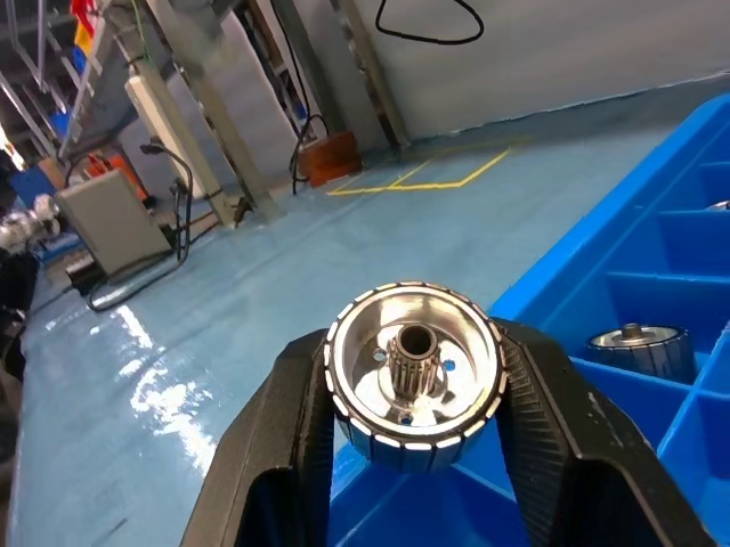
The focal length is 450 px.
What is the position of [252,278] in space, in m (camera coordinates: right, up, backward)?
(-0.135, -0.003, -0.540)

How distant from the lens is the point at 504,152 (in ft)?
2.04

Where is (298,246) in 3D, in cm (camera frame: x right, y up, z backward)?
(-8.8, 3.8, -59.4)

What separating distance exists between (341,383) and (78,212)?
3.018 ft

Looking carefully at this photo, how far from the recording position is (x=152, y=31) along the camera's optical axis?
0.74 meters

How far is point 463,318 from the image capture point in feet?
0.30

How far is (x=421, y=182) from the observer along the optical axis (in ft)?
2.11

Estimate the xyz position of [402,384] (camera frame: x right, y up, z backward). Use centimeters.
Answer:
(0.7, -2.0, -8.2)

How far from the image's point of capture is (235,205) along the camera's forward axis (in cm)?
85.5

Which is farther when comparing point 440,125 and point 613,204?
point 440,125

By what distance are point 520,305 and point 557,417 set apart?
98 mm

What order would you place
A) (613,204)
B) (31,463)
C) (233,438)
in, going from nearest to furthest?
(233,438)
(613,204)
(31,463)

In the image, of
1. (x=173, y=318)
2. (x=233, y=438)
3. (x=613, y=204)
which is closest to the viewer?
(x=233, y=438)

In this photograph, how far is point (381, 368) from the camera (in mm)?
87

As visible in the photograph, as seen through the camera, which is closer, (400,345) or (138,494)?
(400,345)

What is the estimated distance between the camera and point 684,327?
0.18 metres

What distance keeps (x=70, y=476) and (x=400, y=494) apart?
0.935 ft

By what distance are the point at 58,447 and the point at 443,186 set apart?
0.49 metres

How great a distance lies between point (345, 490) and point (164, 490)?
0.20 metres

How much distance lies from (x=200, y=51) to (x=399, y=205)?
423 millimetres

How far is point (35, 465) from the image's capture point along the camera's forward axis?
328mm

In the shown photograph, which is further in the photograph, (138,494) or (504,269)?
(504,269)

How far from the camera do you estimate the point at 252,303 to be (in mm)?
469
